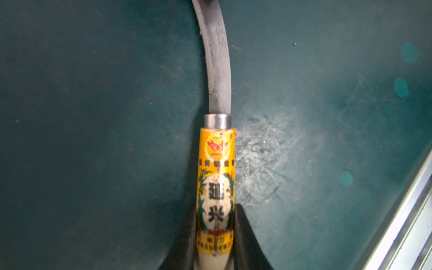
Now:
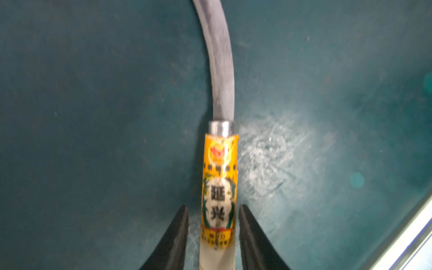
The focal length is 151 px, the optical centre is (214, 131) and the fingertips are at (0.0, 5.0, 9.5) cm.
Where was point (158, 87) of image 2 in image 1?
[145, 89]
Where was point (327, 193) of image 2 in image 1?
[320, 194]
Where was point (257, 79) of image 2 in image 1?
[250, 82]
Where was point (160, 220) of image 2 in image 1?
[149, 239]
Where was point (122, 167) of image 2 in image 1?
[103, 180]
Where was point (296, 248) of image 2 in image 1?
[295, 254]
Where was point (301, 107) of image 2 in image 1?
[292, 110]
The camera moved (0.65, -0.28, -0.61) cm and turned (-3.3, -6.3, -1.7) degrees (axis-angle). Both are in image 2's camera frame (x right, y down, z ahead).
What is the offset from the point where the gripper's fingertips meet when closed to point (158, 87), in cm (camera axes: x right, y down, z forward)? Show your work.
In image 1: (145, 89)
Lens distortion: small
With the camera's turn undone = (145, 89) rotated by (3.3, 6.3, 1.7) degrees = (165, 80)
Disparity in x = 165 - 158 = 7 px, too small to triangulate
Depth by eye: about 10.2 cm
Right of the camera: about -3.8 cm
Down from the camera: about -2.8 cm
Offset = (right, down, depth) - fingertips = (-3.8, -2.8, 10.2) - (0.0, 5.0, 9.5) = (-3.8, -7.8, 0.7) cm
Between the fingers? no
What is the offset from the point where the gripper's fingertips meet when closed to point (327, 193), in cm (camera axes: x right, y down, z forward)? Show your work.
In image 1: (320, 194)
Lens distortion: small
With the camera's turn undone = (320, 194) rotated by (3.3, 6.3, 1.7) degrees = (342, 193)
Disparity in x = 342 - 327 = 15 px
Pixels from centre = 342 - 214 = 128 px
Depth = (focal length * move right - pixels from centre * move ahead) / disparity = (151 * 0.65 - 128 * (-0.61)) / 15 = (98.15 - (-78.08)) / 15 = 176.23 / 15 = 11.7 cm
Right of the camera: about 8.7 cm
Down from the camera: about 4.5 cm
Offset = (right, down, depth) - fingertips = (8.7, 4.5, 11.7) - (0.0, 5.0, 9.5) = (8.7, -0.5, 2.2) cm
Between the fingers? no
